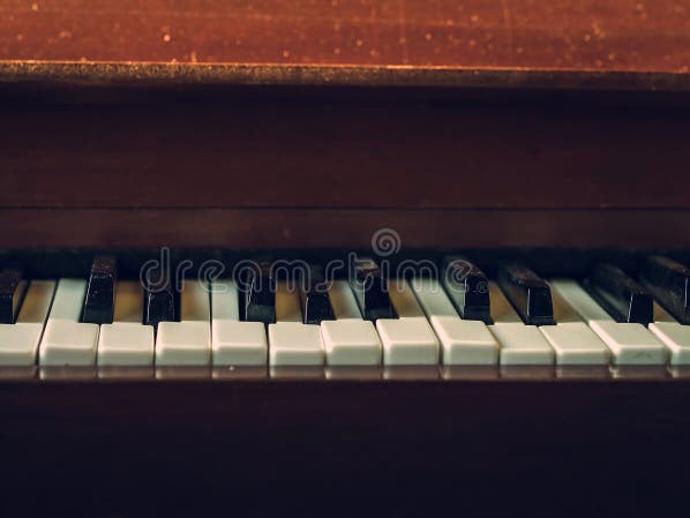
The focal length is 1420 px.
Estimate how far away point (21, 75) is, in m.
0.606
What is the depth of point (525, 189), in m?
0.697
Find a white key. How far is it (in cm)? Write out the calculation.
Position in the image: (609, 329)
Opposite edges: (550, 280), (664, 363)
Apparent span = sqrt((664 - 550)**2 + (363 - 280)**2) = 141 px
Physical span ~ 6.1 cm
Distance = focal length * physical span / apparent span = 1420 * 6.1 / 141 = 61.4 cm
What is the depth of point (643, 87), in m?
0.631
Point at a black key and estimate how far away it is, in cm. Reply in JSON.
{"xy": [679, 290], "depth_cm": 64.6}
